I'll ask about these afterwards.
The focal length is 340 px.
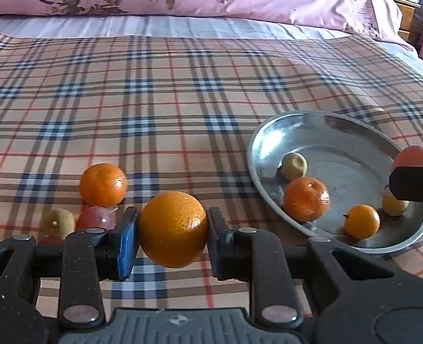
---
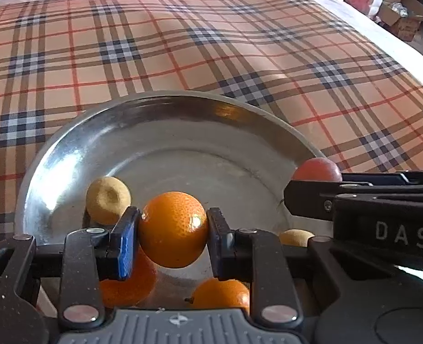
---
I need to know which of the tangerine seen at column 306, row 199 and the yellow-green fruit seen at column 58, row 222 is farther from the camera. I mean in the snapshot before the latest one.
Farther: the tangerine
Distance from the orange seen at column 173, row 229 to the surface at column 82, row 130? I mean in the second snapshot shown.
It comes to 12.5 centimetres.
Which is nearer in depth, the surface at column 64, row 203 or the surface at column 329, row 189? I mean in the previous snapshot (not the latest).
The closer one is the surface at column 64, row 203.
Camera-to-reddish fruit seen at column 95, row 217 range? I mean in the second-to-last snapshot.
Estimated at 25.8 centimetres.
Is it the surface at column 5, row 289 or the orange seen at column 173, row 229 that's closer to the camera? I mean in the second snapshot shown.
I'd say the surface at column 5, row 289.
